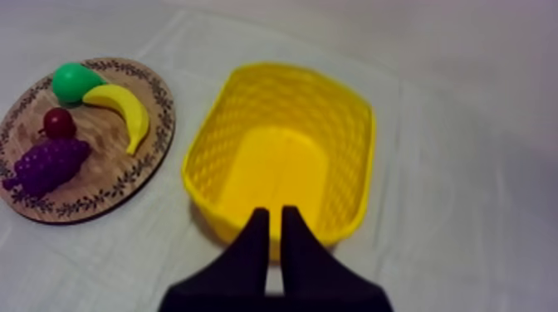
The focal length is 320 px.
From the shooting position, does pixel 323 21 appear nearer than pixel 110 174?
No

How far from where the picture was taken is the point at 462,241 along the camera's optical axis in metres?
0.42

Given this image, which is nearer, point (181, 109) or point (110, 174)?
point (110, 174)

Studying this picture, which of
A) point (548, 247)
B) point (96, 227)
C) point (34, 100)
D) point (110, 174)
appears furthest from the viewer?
point (548, 247)

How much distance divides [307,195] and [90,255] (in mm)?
281

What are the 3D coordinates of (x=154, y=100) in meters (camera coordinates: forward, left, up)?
(0.442, 0.197, 0.083)

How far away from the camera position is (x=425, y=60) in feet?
1.88

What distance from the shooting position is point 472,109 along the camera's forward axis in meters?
0.60

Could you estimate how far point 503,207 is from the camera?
47.8 centimetres

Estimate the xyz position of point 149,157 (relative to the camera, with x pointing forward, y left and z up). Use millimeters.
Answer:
(387, 177, 0)

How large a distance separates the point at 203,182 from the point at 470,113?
1.831ft

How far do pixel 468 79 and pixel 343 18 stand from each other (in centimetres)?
28.0

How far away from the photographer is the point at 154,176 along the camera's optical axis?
38.7 centimetres

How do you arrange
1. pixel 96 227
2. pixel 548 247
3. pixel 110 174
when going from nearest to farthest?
1. pixel 96 227
2. pixel 110 174
3. pixel 548 247

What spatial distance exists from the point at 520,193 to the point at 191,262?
58.4cm

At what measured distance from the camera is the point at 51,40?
49.7cm

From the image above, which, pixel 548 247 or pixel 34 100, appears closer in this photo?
pixel 34 100

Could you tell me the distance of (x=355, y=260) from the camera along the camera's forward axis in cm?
37.9

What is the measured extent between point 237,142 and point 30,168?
27.5 cm

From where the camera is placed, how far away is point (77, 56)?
1.587ft

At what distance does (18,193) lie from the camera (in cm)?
31.5

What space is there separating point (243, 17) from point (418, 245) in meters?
0.54

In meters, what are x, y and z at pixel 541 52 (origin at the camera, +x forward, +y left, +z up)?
(0.466, -0.498, 0.205)
